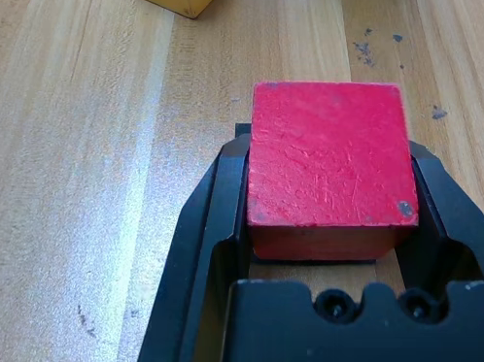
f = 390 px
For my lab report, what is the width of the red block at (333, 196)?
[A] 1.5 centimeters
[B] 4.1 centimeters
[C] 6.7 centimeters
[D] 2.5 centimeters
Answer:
[B]
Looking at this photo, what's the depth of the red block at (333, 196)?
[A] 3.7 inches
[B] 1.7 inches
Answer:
[A]
